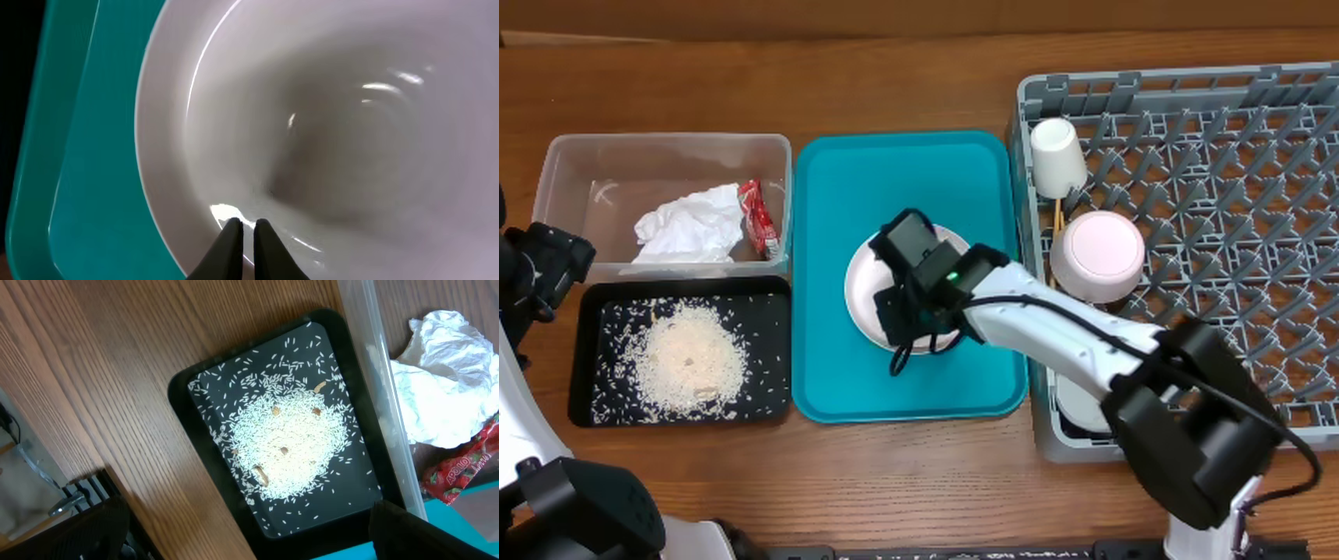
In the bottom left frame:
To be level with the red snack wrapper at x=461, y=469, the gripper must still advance 146 millimetres.
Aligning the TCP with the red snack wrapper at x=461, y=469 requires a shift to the right.
